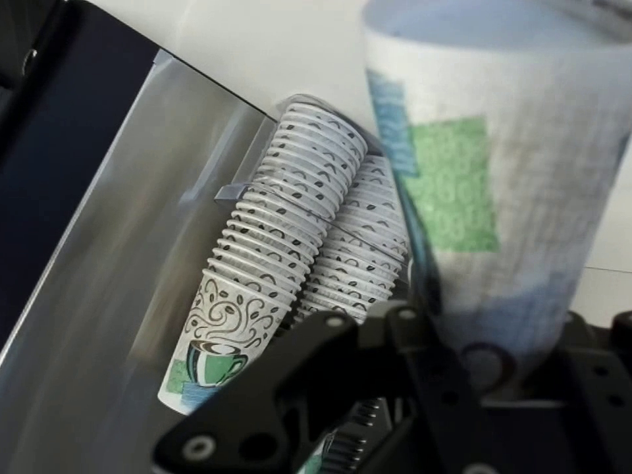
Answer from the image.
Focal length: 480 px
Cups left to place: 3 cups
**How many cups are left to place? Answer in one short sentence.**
There are 3 cups left to place.

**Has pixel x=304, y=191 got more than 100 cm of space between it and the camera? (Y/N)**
N

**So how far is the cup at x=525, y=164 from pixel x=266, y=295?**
34.4 cm

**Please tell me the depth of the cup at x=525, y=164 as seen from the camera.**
8.6 cm

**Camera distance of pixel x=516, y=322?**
10.6 cm

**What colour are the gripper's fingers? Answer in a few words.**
Black

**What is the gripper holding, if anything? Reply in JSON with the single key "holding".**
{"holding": "paper cup"}

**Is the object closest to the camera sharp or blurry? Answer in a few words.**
Somewhat blurry

